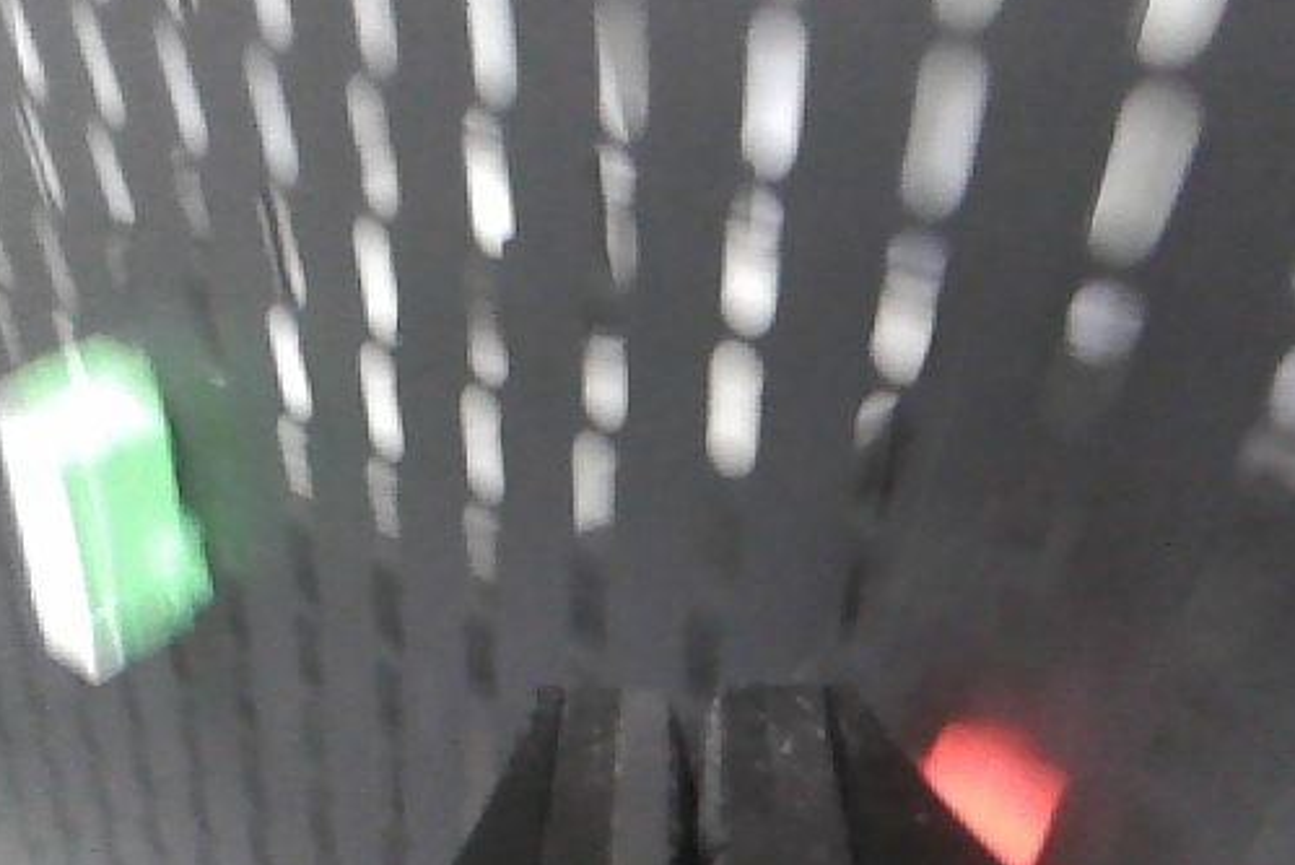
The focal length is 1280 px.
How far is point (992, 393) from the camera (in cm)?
12.4
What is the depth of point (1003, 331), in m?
0.121
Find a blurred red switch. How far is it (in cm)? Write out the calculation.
Location: (997, 796)
Edges: (942, 729), (1050, 837)
Span in pixels = √((1050 - 942)² + (837 - 729)²) = 153 px
Real span ≈ 1.7 cm
Depth = focal length · real span / span in pixels = 1280 · 1.7 / 153 = 14.2 cm
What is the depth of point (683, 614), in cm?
15.5
